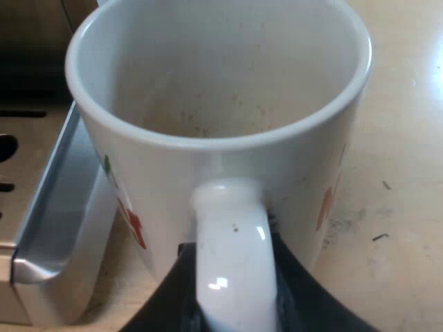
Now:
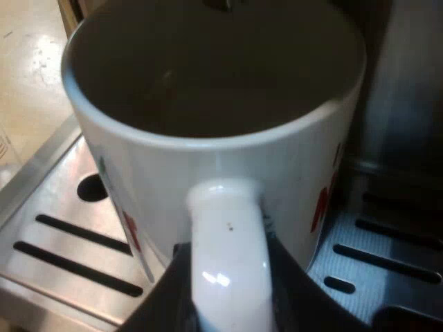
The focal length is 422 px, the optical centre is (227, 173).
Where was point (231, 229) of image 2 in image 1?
moved
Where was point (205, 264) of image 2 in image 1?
moved
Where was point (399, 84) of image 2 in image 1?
out of view
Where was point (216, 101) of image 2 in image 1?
out of view
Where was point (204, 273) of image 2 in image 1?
moved
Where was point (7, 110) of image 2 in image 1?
out of view
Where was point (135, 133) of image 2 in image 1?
moved
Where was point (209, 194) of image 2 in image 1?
moved
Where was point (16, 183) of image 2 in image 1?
out of view
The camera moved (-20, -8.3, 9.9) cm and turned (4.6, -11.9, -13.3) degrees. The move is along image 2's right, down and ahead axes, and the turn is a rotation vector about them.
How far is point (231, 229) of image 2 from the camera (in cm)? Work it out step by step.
In image 1: it moved, so can't triangulate
Estimated depth ≈ 9.3 cm
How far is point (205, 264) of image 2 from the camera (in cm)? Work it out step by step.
In image 1: it moved, so can't triangulate
Estimated depth ≈ 8.7 cm
